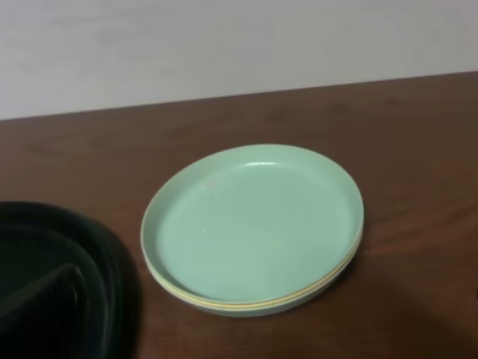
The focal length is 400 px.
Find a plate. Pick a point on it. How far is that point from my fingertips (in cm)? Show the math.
Where the fingertips would meet: pixel (270, 291), depth: about 9.5 cm
Plate: pixel (251, 226), depth: about 34.3 cm
Ahead = object depth - fingertip depth = 34.3 - 9.5 = 24.8 cm
Right of the fingertips: about -1.6 cm
Down from the fingertips: about 3.5 cm
Distance = sqrt(ahead^2 + right^2 + down^2) = sqrt(24.8^2 + (-1.6)^2 + 3.5^2) = 25.1 cm
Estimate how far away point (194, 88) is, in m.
0.60
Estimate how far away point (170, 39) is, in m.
0.56
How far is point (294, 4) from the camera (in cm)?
53.3
